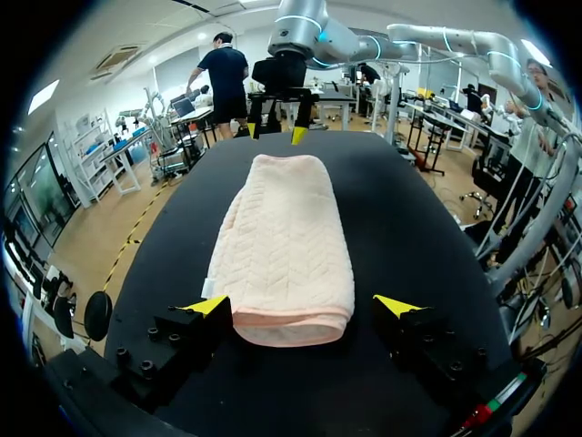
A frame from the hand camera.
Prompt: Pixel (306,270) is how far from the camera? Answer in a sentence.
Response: Pixel (306,270) has a depth from the camera of 207 millimeters.

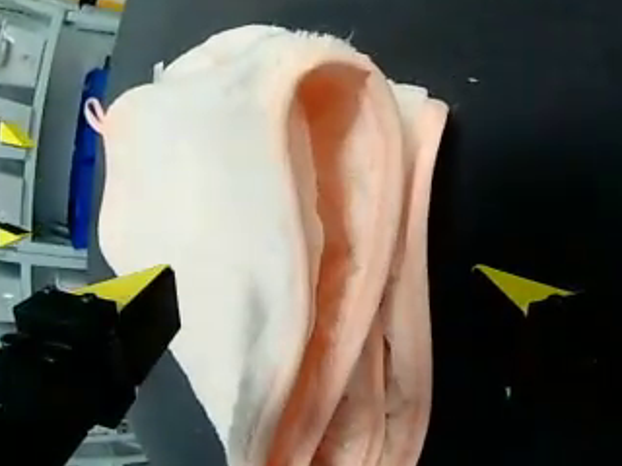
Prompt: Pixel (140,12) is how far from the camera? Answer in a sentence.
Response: Pixel (140,12) has a depth from the camera of 514 millimeters.

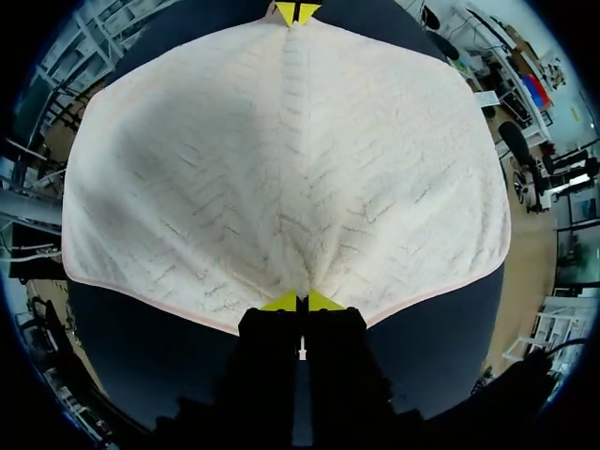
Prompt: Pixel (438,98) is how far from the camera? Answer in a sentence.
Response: Pixel (438,98) has a depth from the camera of 186 millimeters.

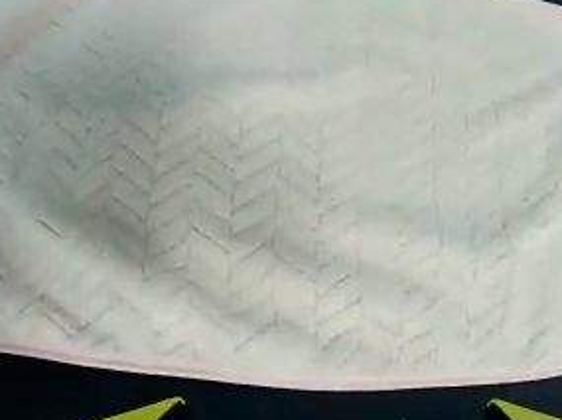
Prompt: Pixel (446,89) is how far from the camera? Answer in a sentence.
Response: Pixel (446,89) has a depth from the camera of 287 millimeters.

